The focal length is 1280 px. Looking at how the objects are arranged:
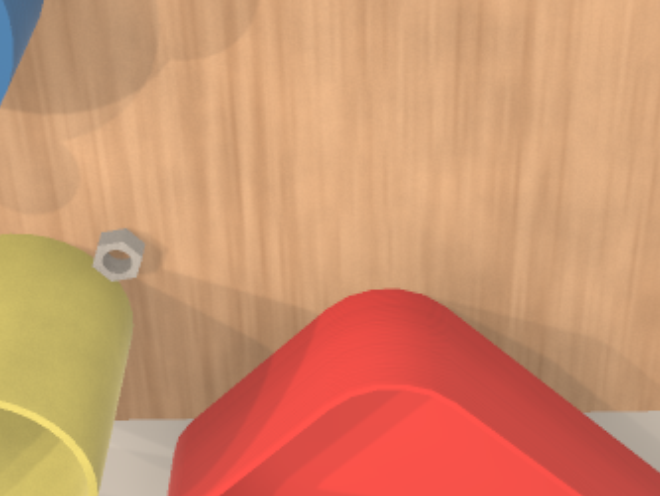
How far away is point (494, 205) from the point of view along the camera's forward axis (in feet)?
1.481

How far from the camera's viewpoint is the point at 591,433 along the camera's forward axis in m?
0.503

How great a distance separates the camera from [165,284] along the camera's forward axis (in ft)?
1.553

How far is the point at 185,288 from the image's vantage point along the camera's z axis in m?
0.474

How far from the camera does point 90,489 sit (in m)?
0.416

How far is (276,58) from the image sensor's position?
41.8cm

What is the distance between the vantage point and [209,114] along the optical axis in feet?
1.413
